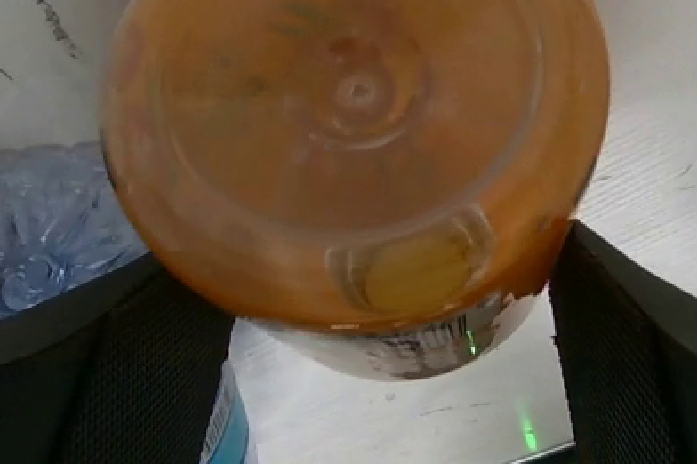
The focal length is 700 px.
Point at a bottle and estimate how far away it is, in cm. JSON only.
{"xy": [354, 111], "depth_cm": 10.0}
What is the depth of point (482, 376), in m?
0.316
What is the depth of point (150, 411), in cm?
9.9
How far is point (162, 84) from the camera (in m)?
0.099
